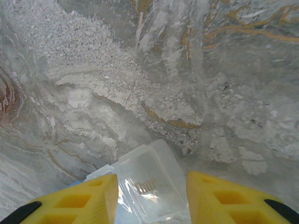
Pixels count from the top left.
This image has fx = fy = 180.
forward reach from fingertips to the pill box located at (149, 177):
0.023 m.
